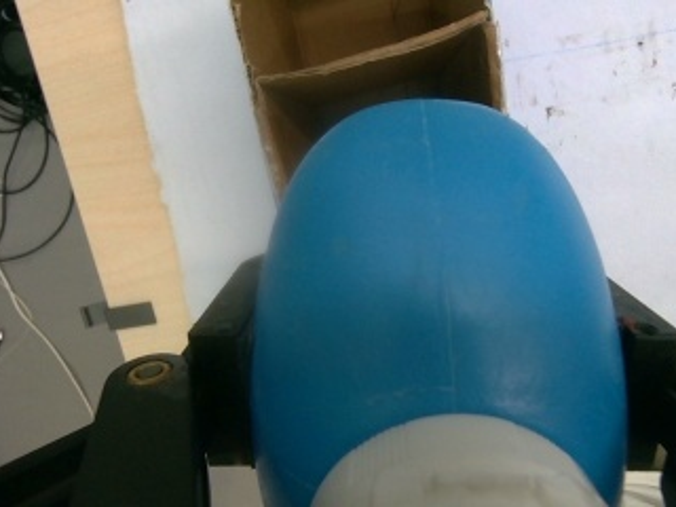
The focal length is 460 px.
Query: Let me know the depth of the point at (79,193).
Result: 404 millimetres
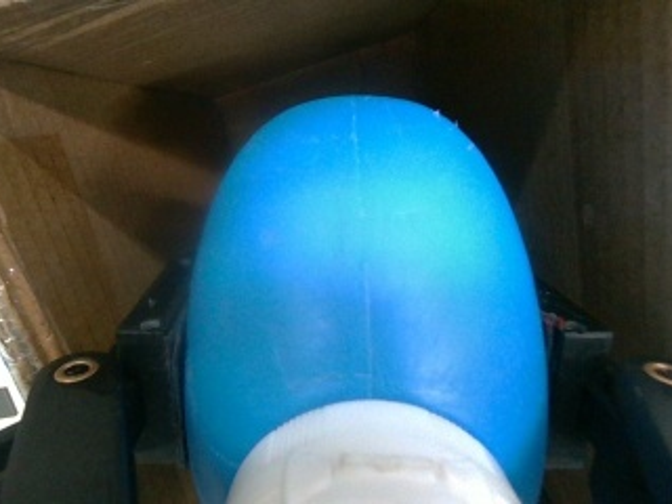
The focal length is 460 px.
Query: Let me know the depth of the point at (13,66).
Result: 73 millimetres
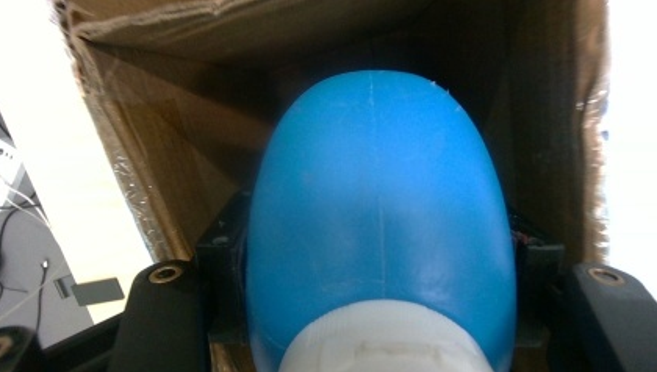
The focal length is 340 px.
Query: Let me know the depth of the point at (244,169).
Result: 145 millimetres
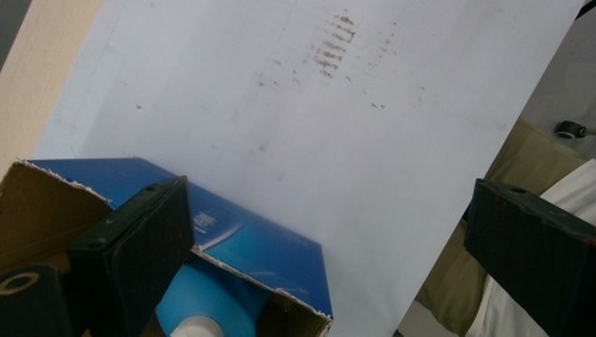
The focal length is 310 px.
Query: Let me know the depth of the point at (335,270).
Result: 380 millimetres
